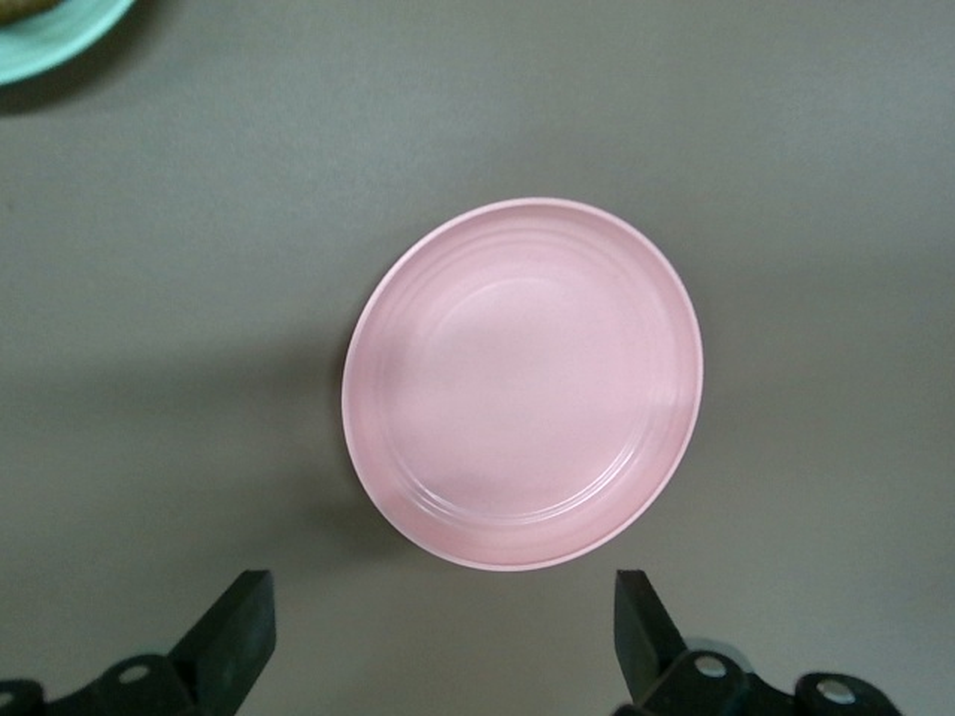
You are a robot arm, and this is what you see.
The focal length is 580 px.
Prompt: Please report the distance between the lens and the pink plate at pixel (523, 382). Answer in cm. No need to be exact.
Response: Around 32 centimetres.

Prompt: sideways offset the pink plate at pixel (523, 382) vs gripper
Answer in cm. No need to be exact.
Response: 3 centimetres to the right.

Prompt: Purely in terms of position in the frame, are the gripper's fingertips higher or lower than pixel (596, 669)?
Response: Higher.

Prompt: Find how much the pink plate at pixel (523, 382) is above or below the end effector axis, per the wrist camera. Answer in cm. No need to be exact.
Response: 4 centimetres up.

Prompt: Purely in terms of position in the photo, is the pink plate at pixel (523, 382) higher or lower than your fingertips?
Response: Higher.

